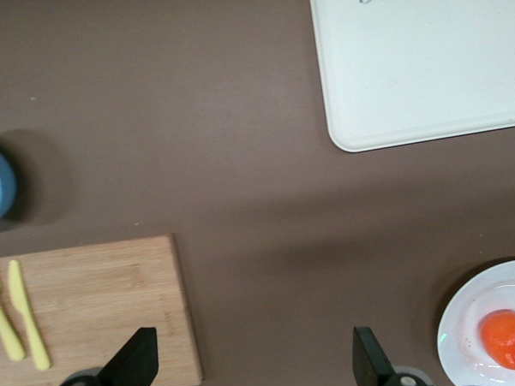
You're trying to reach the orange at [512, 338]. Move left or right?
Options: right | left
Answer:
right
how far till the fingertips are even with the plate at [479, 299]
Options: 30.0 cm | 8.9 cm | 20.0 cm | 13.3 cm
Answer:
30.0 cm
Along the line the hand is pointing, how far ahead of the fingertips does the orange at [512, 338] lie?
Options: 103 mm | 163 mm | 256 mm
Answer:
256 mm
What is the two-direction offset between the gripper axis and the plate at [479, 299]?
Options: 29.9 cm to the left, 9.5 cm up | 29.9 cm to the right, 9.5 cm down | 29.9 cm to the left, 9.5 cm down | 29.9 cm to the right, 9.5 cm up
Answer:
29.9 cm to the right, 9.5 cm down
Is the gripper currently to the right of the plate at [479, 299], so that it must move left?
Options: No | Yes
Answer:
No
